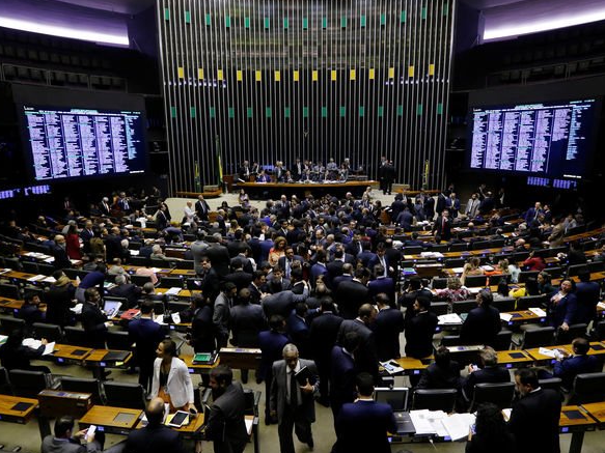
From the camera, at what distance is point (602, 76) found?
38.3 feet

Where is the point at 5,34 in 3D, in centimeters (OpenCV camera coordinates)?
(-1045, -677, 1432)

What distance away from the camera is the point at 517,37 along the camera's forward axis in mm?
16476

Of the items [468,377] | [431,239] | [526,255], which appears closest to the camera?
[468,377]

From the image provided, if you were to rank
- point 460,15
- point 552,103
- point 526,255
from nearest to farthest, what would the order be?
point 526,255 < point 552,103 < point 460,15

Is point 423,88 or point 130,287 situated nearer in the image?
point 130,287

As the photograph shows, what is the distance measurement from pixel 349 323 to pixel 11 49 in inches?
658

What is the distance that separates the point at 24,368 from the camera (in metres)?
4.75

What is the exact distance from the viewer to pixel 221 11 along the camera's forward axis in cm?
1832

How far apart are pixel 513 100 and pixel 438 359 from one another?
13.1 m

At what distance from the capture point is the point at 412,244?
30.8 ft

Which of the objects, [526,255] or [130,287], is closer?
[130,287]

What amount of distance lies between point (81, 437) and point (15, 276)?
5778mm

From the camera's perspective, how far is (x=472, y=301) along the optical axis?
6.09 m

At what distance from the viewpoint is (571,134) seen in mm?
12320

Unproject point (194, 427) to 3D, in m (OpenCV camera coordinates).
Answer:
(-0.95, 1.77, 3.63)

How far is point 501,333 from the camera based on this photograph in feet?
16.8

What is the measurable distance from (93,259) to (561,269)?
31.2ft

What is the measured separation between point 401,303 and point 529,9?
1729 centimetres

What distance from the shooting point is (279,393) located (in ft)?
12.1

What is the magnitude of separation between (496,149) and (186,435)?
47.5ft

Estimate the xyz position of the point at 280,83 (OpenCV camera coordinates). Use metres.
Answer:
(-1.04, -6.86, 19.44)

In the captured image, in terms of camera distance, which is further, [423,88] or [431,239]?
[423,88]
